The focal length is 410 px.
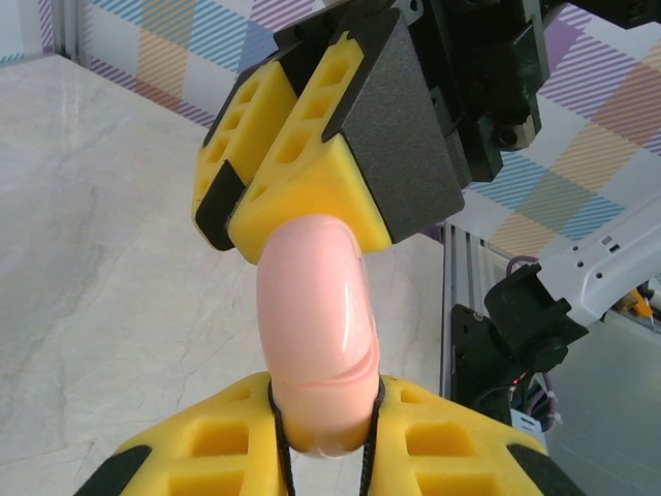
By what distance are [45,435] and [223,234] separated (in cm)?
26.7

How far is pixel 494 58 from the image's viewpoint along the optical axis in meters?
0.114

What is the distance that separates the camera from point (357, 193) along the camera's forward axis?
98mm

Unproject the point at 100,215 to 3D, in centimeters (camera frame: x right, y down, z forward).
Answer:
(-24.9, -3.8, 44.8)

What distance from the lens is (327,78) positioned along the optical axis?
0.362 ft

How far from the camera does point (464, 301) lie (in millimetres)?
585

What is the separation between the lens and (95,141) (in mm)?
535

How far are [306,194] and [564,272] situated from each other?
1.195 feet

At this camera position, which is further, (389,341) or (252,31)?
(252,31)

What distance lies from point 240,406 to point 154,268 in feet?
1.271

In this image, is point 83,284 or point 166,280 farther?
point 166,280

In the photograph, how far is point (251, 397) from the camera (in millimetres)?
76

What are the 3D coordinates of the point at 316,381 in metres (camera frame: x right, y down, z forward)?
(-0.001, 0.022, 0.067)

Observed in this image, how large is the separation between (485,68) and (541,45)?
0.017 m

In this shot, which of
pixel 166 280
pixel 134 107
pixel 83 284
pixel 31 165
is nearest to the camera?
pixel 83 284

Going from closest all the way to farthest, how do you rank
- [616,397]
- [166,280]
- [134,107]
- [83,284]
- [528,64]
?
[528,64], [83,284], [166,280], [616,397], [134,107]

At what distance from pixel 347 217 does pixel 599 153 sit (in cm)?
66.9

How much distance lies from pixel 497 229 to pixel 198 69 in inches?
23.29

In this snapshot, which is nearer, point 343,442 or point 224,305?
point 343,442

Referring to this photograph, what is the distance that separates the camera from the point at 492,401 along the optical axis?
447 mm

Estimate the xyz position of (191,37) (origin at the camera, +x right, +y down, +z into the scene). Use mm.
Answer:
(-219, -349, 663)

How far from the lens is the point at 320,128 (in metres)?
0.098

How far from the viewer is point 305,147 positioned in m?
0.104
